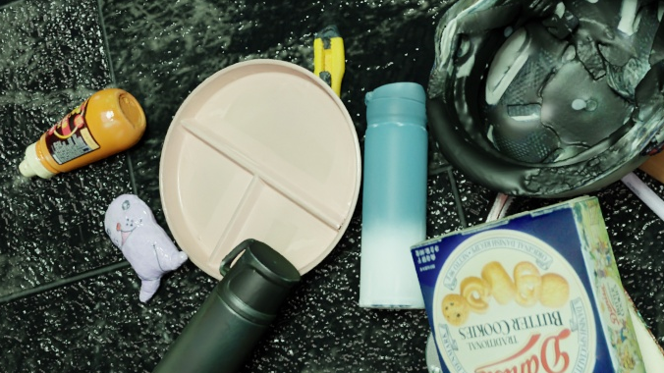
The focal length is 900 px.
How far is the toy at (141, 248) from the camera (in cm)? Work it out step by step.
Edge pixels: (117, 196), (175, 270)
Physical size across the view ≈ 9.8 cm
Apparent size = √((175 − 117)² + (270 − 196)²) = 94 px
Depth = focal length × physical size / apparent size = 900 × 9.8 / 94 = 93.8 cm
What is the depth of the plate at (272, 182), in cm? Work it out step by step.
Edge pixels: (300, 66), (300, 273)
Physical size across the view ≈ 20.9 cm
Apparent size = 273 − 66 = 207 px
Depth = focal length × physical size / apparent size = 900 × 20.9 / 207 = 90.9 cm
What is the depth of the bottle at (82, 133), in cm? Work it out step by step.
Edge pixels: (19, 165), (145, 116)
Physical size across the view ≈ 14.5 cm
Apparent size = √((145 − 19)² + (165 − 116)²) = 135 px
Depth = focal length × physical size / apparent size = 900 × 14.5 / 135 = 96.7 cm
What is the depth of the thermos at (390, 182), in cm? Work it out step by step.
Edge pixels: (398, 82), (391, 308)
Physical size across the view ≈ 21.9 cm
Apparent size = √((398 − 391)² + (308 − 82)²) = 226 px
Depth = focal length × physical size / apparent size = 900 × 21.9 / 226 = 87.2 cm
